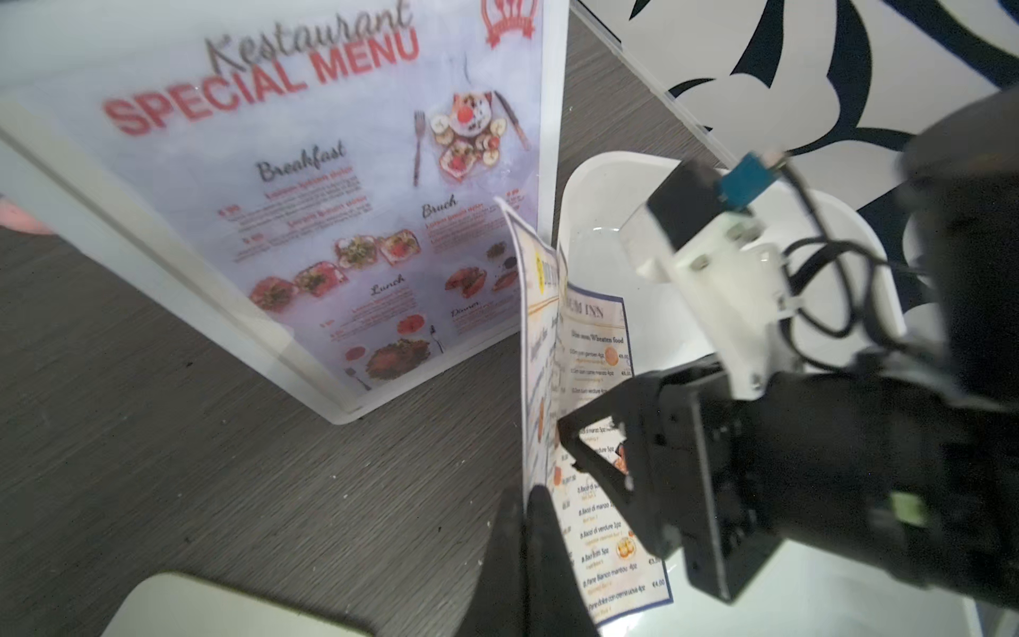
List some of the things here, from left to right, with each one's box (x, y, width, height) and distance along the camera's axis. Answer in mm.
restaurant menu sign: [17, 0, 525, 397], 128 mm
white plastic tray: [102, 573, 264, 64], 202 mm

